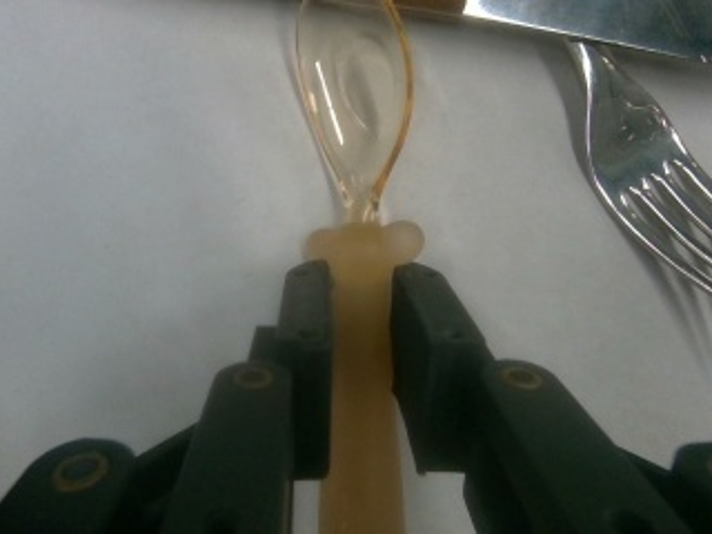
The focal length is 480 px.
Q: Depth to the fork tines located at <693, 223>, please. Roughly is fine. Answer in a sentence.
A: The camera sees the fork tines located at <693, 223> at a depth of 121 mm.
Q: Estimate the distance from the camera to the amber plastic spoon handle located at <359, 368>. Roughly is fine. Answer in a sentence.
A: The amber plastic spoon handle located at <359, 368> has a depth from the camera of 90 mm.
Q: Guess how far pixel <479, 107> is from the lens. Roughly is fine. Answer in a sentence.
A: The camera sees pixel <479, 107> at a depth of 118 mm.
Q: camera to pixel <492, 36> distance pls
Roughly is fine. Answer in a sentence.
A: Pixel <492, 36> sits 119 mm from the camera.
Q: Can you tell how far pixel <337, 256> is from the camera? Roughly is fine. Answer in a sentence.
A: The distance between the lens and pixel <337, 256> is 92 mm.
